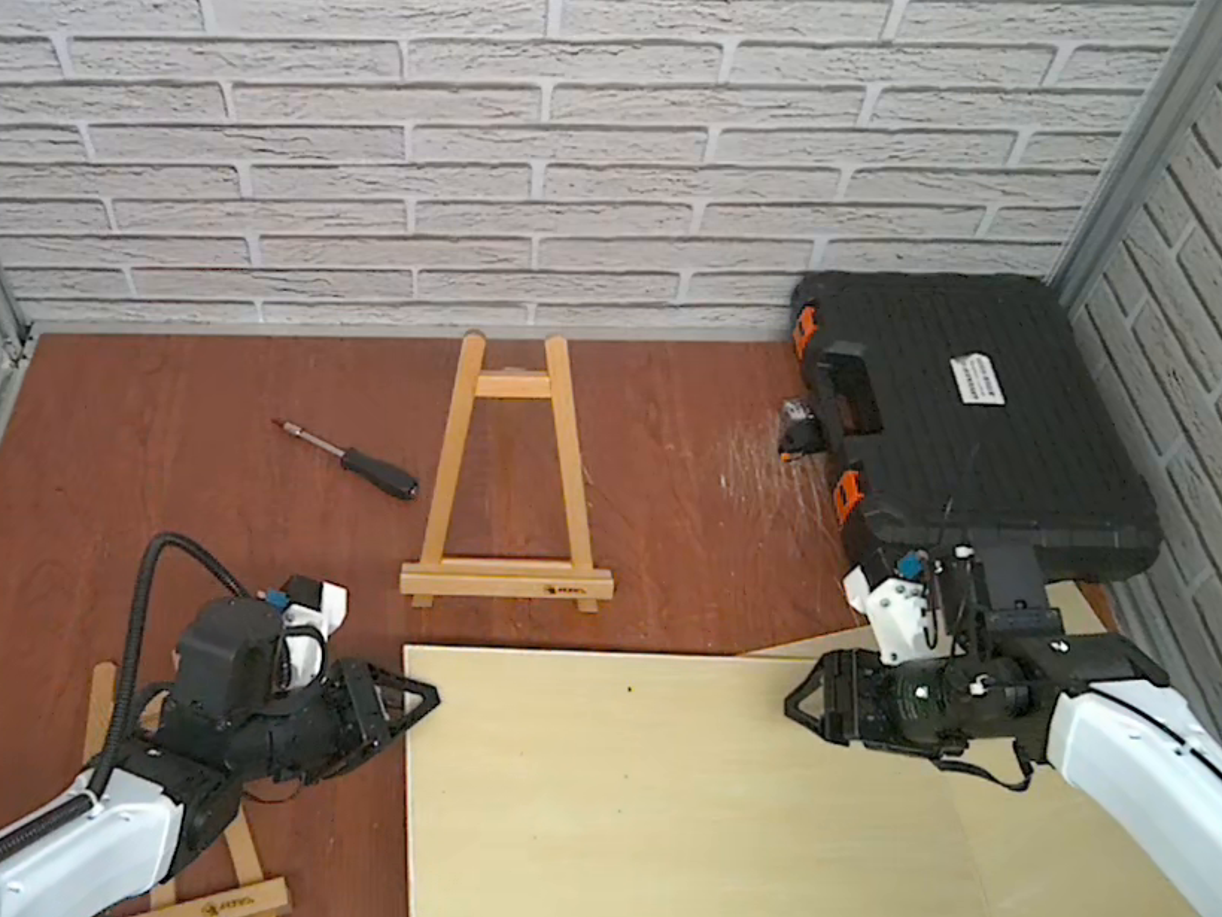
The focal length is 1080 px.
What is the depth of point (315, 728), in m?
0.76
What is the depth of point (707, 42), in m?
1.00
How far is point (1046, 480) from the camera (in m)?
1.02
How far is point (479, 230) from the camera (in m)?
1.17
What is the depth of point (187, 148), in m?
1.10
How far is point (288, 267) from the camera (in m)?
1.20
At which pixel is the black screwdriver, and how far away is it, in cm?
(389, 479), 109.0 cm
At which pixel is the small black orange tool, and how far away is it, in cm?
(801, 434), 113.1 cm
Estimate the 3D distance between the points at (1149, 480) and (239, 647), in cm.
88.1
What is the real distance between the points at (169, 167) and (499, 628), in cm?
57.4
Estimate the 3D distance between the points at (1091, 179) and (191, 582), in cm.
98.1
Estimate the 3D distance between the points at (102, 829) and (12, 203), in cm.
78.4
